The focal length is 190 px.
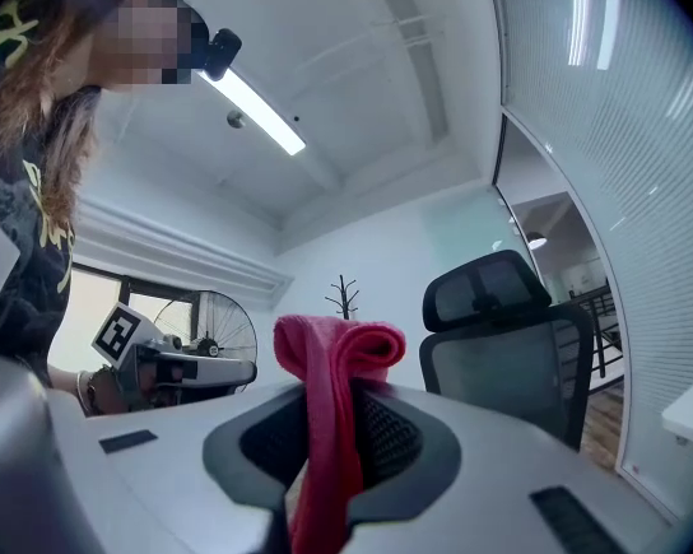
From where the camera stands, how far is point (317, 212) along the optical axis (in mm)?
2912

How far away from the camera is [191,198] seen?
192.7cm

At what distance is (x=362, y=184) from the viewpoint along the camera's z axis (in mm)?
2630

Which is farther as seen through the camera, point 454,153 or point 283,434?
point 454,153

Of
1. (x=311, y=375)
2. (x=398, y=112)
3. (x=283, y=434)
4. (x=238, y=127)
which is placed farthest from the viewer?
(x=398, y=112)

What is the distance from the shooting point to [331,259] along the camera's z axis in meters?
2.47

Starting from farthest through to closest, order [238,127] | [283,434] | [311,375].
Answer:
[238,127] > [311,375] > [283,434]

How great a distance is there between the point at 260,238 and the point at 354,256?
5.249 feet

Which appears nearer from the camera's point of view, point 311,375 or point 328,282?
point 311,375

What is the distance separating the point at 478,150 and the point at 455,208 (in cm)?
70.2

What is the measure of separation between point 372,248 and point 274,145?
178.5 cm

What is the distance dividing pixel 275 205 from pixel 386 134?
6.617 ft

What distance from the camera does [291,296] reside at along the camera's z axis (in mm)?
2658

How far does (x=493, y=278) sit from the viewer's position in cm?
44.9

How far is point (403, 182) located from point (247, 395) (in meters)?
2.67

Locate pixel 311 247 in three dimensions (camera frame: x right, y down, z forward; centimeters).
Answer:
(-50.3, -42.5, 272.7)

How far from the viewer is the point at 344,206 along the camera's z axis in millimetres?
2663

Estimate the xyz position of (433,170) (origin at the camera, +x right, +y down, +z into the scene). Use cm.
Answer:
(109.0, -134.1, 213.7)

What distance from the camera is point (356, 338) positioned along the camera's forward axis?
96 mm

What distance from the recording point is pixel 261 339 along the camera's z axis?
2527 mm

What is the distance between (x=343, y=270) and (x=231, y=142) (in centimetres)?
212.0

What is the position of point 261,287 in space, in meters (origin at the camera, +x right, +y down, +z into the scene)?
(-1.279, 0.148, 2.749)
